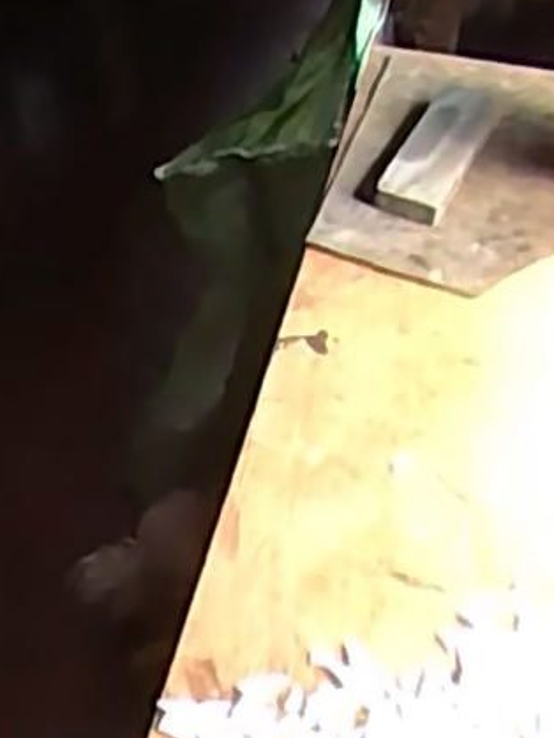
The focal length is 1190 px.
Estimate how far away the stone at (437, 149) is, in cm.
88.4
